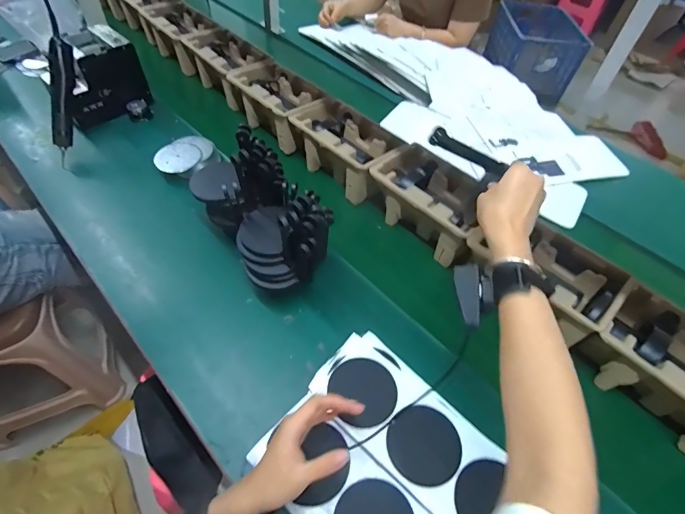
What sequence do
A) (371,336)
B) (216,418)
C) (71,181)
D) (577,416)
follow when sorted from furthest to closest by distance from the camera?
(71,181)
(371,336)
(216,418)
(577,416)

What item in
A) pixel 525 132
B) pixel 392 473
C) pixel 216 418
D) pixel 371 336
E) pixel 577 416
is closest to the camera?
pixel 577 416

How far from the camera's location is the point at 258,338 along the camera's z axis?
0.578 metres

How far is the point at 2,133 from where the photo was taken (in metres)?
0.827

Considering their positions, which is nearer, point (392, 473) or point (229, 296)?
point (392, 473)

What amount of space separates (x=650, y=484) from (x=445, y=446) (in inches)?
13.79

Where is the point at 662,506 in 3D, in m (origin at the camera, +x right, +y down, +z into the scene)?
(0.460, 0.359, 0.531)

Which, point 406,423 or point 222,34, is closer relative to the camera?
point 406,423

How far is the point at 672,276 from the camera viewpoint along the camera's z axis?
1062 millimetres

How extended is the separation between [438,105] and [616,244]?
690mm

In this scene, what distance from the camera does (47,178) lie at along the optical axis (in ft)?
2.495

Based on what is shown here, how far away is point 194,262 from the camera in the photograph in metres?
0.645

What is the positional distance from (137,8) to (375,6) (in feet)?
2.810

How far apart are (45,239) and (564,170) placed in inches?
49.72

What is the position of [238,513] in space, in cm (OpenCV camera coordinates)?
(-10.4, 25.5, 36.8)

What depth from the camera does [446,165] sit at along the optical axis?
72.9 centimetres

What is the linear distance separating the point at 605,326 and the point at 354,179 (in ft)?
1.623

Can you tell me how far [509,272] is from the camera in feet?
1.244

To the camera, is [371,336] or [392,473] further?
[371,336]

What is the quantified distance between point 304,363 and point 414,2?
1394 millimetres

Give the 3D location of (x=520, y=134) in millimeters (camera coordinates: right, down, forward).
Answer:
(458, -316, 952)

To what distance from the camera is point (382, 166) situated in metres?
0.709

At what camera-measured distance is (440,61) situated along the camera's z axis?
3.653ft
